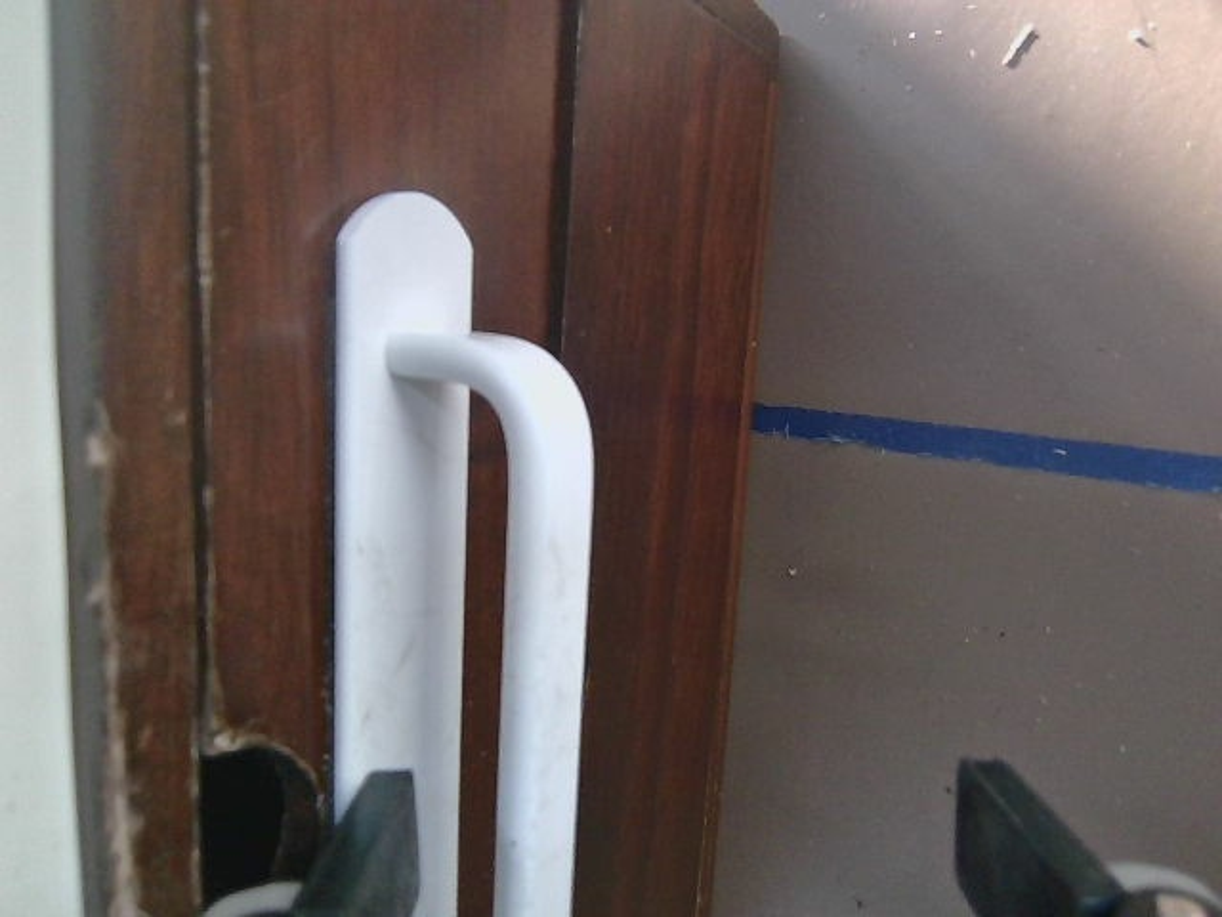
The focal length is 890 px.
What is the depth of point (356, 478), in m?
0.135
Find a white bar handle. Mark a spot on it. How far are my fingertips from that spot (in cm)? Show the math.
Where the fingertips would meet: at (681, 781), depth ≈ 16.0 cm
White bar handle: at (405, 249), depth ≈ 13.7 cm
Ahead = object depth − fingertip depth = 13.7 − 16.0 = -2.3 cm
Right of the fingertips ≈ -4.4 cm
Down from the fingertips ≈ -9.1 cm
Total distance = √(ahead² + right² + down²) = √((-2.3)² + (-4.4)² + (-9.1)²) = 10.4 cm
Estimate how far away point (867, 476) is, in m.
0.269
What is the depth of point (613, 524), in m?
0.216
